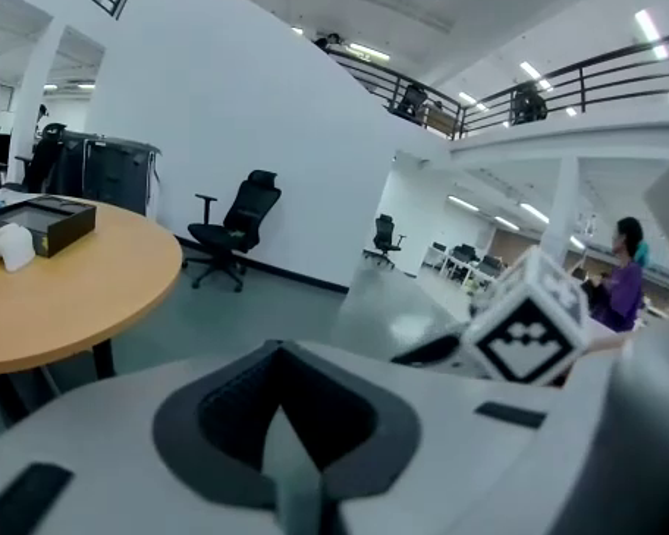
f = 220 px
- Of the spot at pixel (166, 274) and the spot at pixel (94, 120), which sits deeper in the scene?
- The spot at pixel (94, 120)
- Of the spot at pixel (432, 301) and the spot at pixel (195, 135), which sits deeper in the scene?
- The spot at pixel (432, 301)
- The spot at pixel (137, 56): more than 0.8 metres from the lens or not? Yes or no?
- Yes
